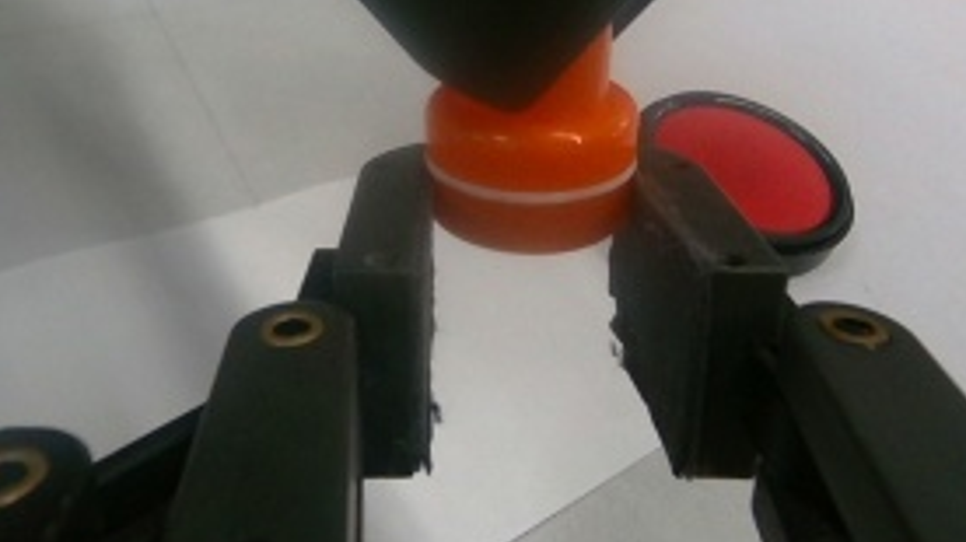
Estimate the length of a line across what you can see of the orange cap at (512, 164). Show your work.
Physical size ≈ 2.2 cm
Opposite edges: (436, 190), (635, 124)
Apparent size = √((635 - 436)² + (190 - 124)²) = 210 px
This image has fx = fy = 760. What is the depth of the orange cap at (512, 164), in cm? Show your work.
Distance from the camera = focal length · physical size / apparent size = 760 · 2.2 / 210 = 8.0 cm
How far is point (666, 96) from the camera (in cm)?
27.1
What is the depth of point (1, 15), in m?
0.241
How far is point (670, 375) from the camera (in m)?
0.079
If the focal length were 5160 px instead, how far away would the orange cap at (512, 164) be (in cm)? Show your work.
Distance from the camera = focal length · physical size / apparent size = 5160 · 2.2 / 210 = 54.1 cm
